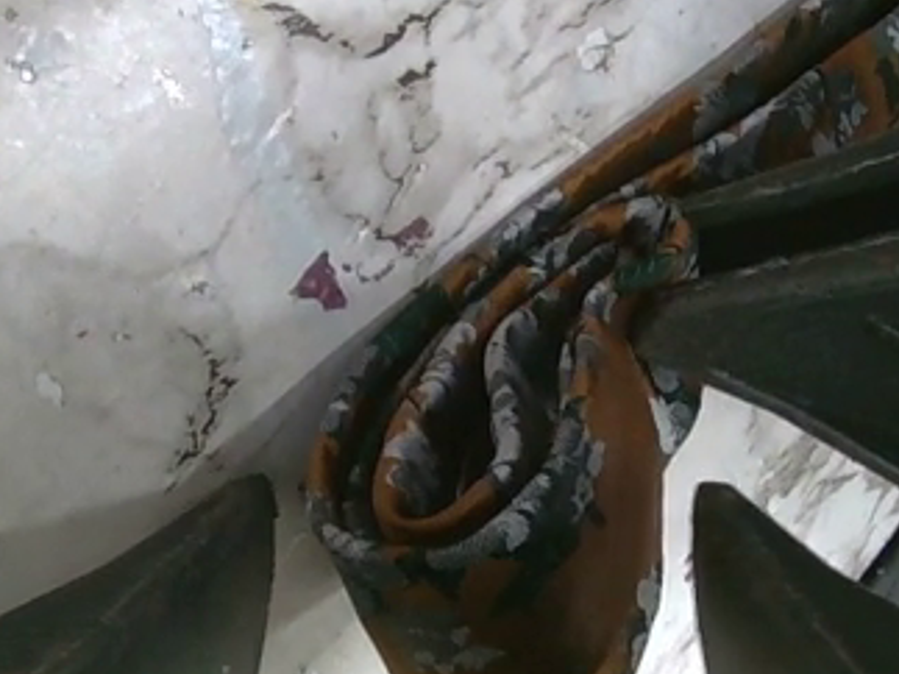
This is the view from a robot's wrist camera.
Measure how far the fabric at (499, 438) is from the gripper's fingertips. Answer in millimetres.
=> 15 millimetres.
